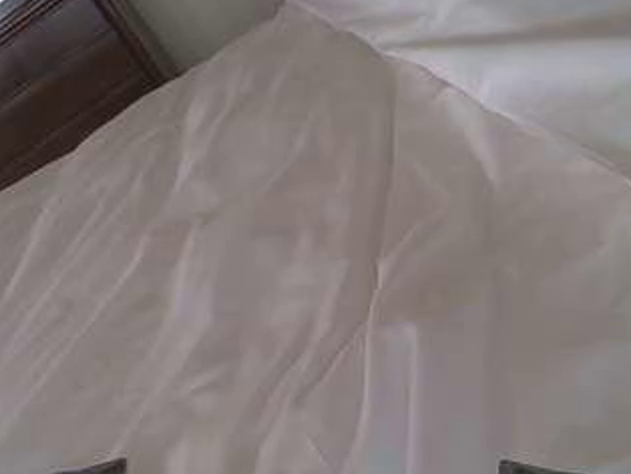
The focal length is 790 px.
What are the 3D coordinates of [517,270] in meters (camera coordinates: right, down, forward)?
(0.114, 0.020, 0.451)

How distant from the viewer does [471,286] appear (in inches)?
17.84

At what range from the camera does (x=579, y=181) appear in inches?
19.86

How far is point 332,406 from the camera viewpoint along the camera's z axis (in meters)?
0.419

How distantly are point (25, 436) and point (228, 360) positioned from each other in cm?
20.0

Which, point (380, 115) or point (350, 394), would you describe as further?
point (380, 115)

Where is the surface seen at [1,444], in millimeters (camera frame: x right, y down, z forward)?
(-259, 171, 625)

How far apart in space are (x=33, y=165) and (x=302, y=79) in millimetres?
2346

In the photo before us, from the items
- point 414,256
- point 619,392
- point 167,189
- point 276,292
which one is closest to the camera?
point 619,392

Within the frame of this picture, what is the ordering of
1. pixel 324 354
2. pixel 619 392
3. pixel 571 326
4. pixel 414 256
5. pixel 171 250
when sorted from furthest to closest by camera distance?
pixel 171 250, pixel 414 256, pixel 324 354, pixel 571 326, pixel 619 392

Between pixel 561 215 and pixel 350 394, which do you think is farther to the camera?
pixel 561 215

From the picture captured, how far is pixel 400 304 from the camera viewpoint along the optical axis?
457mm

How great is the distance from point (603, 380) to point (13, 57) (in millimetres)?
2933

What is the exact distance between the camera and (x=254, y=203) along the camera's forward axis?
2.418 feet

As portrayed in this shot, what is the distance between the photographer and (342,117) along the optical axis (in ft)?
2.673

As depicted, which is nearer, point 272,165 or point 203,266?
point 203,266

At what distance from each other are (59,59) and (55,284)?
2260mm

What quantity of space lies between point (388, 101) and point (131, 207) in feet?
1.148

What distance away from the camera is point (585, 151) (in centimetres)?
44.9

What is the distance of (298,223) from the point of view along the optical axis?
0.654 metres

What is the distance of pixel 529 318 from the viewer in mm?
407

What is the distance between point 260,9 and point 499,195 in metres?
3.053

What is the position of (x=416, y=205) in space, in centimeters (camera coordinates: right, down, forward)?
(7.3, -2.2, 58.4)
